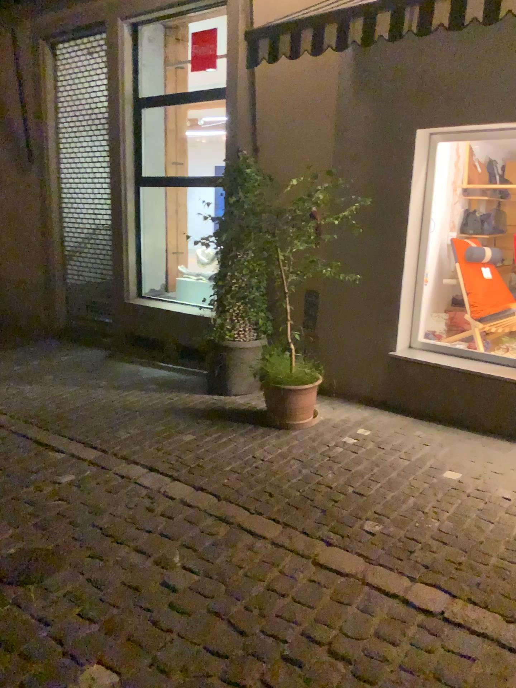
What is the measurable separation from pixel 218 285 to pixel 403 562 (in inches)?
99.4

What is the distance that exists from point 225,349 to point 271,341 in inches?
15.6

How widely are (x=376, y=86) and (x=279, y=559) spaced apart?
3.63m

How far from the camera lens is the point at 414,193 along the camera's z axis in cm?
445

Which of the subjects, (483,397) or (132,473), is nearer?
(132,473)

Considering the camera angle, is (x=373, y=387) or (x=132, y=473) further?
(x=373, y=387)

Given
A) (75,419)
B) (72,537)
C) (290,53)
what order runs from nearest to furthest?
(72,537) < (290,53) < (75,419)

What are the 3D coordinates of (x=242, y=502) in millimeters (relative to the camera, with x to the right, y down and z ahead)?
(-87, 962, 3307)

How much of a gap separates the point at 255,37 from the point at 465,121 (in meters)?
1.60

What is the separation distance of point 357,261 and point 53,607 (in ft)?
11.4

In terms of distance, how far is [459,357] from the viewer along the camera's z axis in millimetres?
4520

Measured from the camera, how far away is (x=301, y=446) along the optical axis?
159 inches

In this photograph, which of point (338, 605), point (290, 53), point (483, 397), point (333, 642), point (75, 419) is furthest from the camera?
point (75, 419)

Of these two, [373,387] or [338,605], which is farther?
[373,387]

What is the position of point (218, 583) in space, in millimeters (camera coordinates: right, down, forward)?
(-178, 1122, 2598)

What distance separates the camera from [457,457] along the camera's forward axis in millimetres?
3801

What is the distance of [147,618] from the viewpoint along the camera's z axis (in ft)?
7.72

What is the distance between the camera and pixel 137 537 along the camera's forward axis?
2941 mm

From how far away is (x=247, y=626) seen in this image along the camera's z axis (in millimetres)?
2328

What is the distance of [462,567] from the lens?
106 inches

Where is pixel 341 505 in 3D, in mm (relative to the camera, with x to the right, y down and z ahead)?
(480, 961, 3252)

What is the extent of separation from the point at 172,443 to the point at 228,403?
0.79 meters

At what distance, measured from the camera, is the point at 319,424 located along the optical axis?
14.6ft
